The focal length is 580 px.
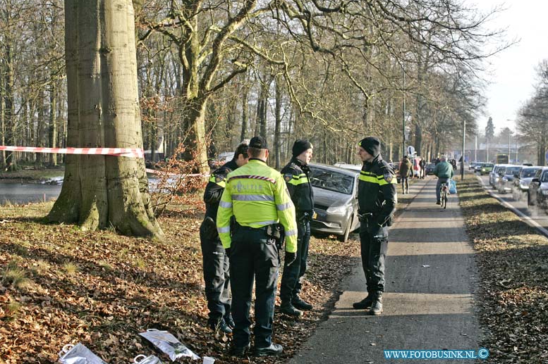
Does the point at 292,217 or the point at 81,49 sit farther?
the point at 81,49

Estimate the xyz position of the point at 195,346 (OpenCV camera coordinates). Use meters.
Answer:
(-0.77, 1.61, 5.66)

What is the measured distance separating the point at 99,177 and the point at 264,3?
38.8 feet

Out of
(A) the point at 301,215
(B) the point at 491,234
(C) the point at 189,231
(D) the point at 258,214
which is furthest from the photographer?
(B) the point at 491,234

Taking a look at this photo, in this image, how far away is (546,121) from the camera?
196 feet

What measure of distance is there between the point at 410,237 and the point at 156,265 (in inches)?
316

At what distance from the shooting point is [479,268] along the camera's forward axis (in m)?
9.99

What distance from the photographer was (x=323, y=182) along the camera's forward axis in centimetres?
1453

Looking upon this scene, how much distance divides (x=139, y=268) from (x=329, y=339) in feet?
9.37

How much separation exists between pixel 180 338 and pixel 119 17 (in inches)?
210

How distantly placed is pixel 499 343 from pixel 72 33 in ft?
23.9

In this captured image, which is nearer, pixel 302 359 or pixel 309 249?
pixel 302 359

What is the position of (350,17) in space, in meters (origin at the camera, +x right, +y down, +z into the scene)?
(2.13, -4.54, 16.02)

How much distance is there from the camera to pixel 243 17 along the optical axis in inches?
682

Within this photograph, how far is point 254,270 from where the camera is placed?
221 inches

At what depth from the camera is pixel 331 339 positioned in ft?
20.1

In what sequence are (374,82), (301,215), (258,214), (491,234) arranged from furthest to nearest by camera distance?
(374,82), (491,234), (301,215), (258,214)

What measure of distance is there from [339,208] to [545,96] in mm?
48964

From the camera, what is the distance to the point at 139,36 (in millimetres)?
17057

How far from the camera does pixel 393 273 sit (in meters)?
9.67

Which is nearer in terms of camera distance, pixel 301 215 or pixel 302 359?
pixel 302 359

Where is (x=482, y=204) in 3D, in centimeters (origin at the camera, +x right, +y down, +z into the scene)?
(866, 94, 2404)

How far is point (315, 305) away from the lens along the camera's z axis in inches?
306
